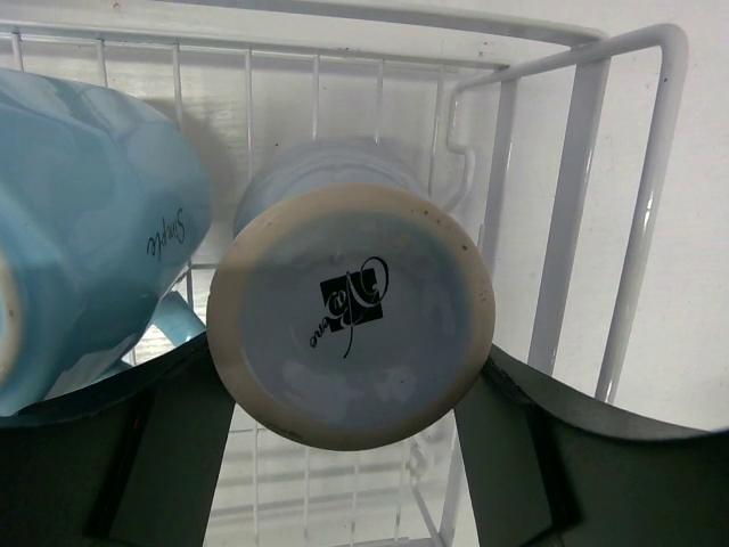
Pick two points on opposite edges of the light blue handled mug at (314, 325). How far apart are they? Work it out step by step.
Physical span ≈ 6.3 cm
Opposite edges: (234, 396), (443, 213)
Apparent span = √((443 - 234)² + (396 - 213)²) = 278 px
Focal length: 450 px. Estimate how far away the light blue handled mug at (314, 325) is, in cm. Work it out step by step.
Depth = focal length × physical span / apparent span = 450 × 6.3 / 278 = 10.2 cm
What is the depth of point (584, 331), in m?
0.295
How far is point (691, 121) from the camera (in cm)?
26.6
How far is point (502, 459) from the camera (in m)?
0.091
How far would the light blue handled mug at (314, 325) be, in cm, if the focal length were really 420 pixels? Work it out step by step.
Depth = focal length × physical span / apparent span = 420 × 6.3 / 278 = 9.5 cm
